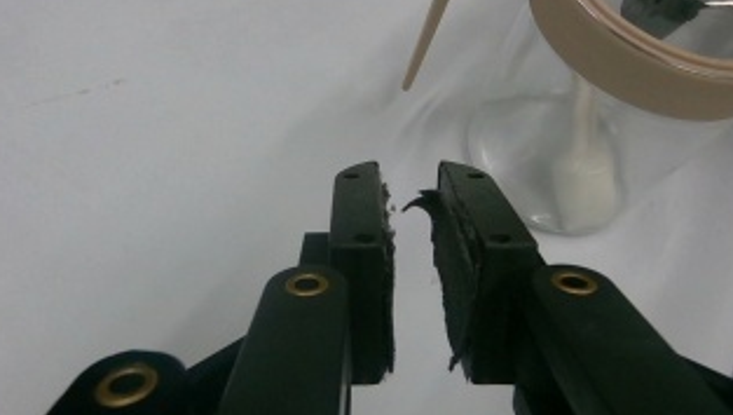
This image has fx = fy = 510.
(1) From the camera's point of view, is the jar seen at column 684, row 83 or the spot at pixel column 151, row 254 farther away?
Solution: spot at pixel column 151, row 254
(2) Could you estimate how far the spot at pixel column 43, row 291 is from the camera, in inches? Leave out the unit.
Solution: 6.8
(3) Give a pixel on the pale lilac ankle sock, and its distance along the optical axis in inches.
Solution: No pale lilac ankle sock in view
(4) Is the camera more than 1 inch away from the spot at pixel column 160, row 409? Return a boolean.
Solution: True
